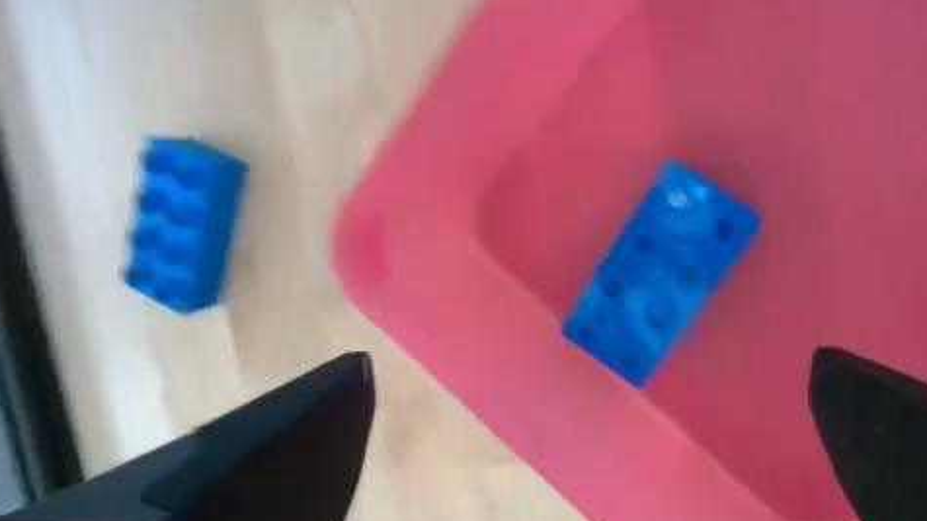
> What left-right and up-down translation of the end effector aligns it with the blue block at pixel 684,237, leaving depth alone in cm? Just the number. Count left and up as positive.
[-3.3, +0.4]
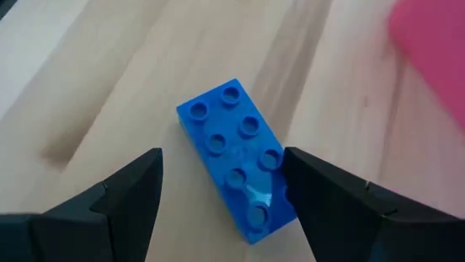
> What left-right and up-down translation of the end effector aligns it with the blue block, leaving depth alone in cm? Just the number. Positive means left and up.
[-0.5, +0.9]
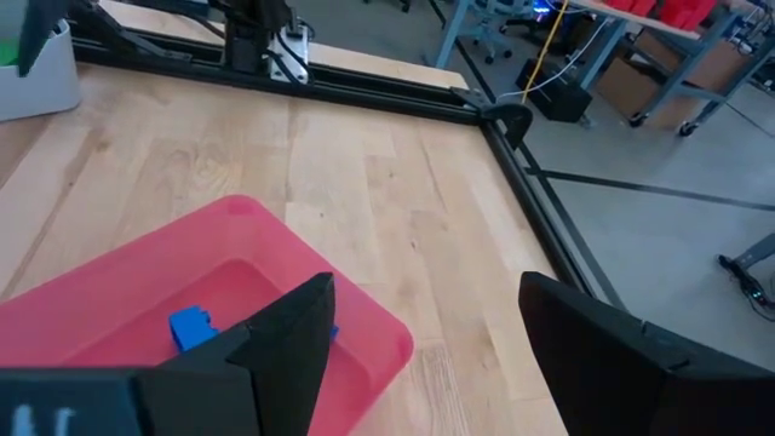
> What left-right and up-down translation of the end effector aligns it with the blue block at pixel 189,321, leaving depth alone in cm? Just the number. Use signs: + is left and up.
[+14.5, -9.9]
